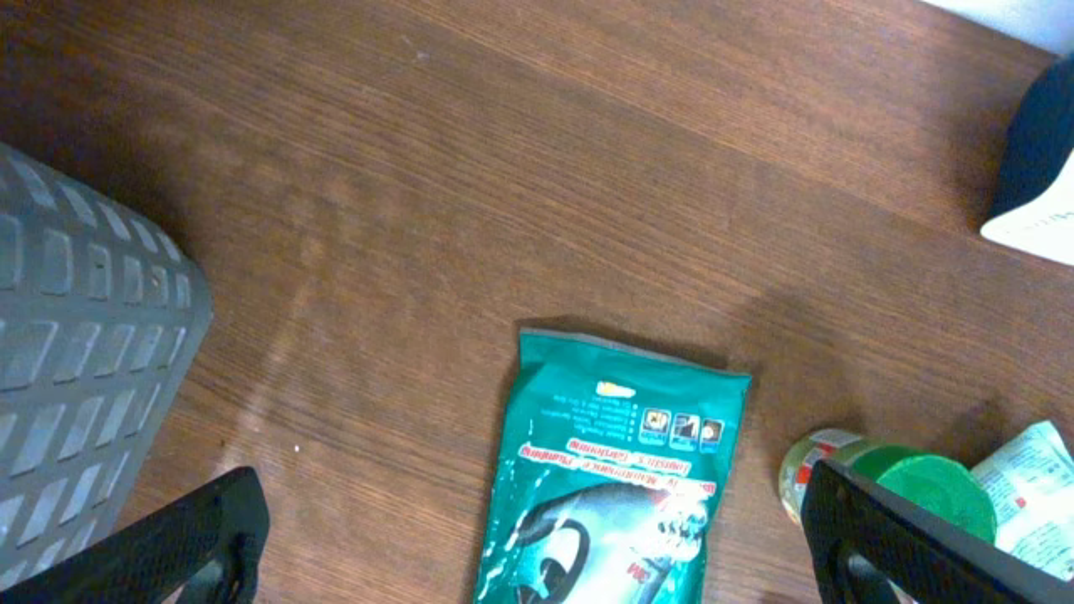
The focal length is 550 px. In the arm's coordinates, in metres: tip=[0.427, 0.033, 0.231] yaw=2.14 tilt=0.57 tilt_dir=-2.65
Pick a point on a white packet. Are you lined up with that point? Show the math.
White packet: pixel (1027, 472)
Going straight down, the gripper lands at: (517, 402)
Offset right in the image ≈ 0.300 m
Offset up in the image ≈ -0.040 m
Image right, in the arm's axes = (cos(yaw), sin(yaw)) = (cos(2.14), sin(2.14)) = (-0.539, 0.842)
Image up, in the arm's axes = (-sin(yaw), cos(yaw)) = (-0.842, -0.539)
Move = offset right × image right + offset up × image up = 0.300 × (-0.539, 0.842) + (-0.040) × (-0.842, -0.539) = (-0.128, 0.274) m
Target = tip + move = (0.427, 0.033) + (-0.128, 0.274) = (0.299, 0.307) m
Length of the move = √((-0.128)² + 0.274²) = 0.302 m
Lined up (within 0.02 m)? 0.302 ≥ 0.02, so no
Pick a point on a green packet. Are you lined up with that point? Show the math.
Green packet: pixel (625, 416)
Going straight down, the gripper lands at: (517, 402)
Offset right in the image ≈ 0.062 m
Offset up in the image ≈ -0.007 m
Image right, in the arm's axes = (cos(yaw), sin(yaw)) = (cos(2.14), sin(2.14)) = (-0.539, 0.842)
Image up, in the arm's axes = (-sin(yaw), cos(yaw)) = (-0.842, -0.539)
Move = offset right × image right + offset up × image up = 0.062 × (-0.539, 0.842) + (-0.007) × (-0.842, -0.539) = (-0.028, 0.056) m
Target = tip + move = (0.427, 0.033) + (-0.028, 0.056) = (0.399, 0.089) m
Length of the move = √((-0.028)² + 0.056²) = 0.063 m
Lined up (within 0.02 m)? 0.063 ≥ 0.02, so no
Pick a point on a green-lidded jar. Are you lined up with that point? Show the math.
Green-lidded jar: pixel (918, 475)
Going straight down, the gripper lands at: (517, 402)
Offset right in the image ≈ 0.191 m
Offset up in the image ≈ -0.030 m
Image right, in the arm's axes = (cos(yaw), sin(yaw)) = (cos(2.14), sin(2.14)) = (-0.539, 0.842)
Image up, in the arm's axes = (-sin(yaw), cos(yaw)) = (-0.842, -0.539)
Move = offset right × image right + offset up × image up = 0.191 × (-0.539, 0.842) + (-0.030) × (-0.842, -0.539) = (-0.078, 0.177) m
Target = tip + move = (0.427, 0.033) + (-0.078, 0.177) = (0.349, 0.210) m
Length of the move = √((-0.078)² + 0.177²) = 0.193 m
Lined up (within 0.02 m)? 0.193 ≥ 0.02, so no
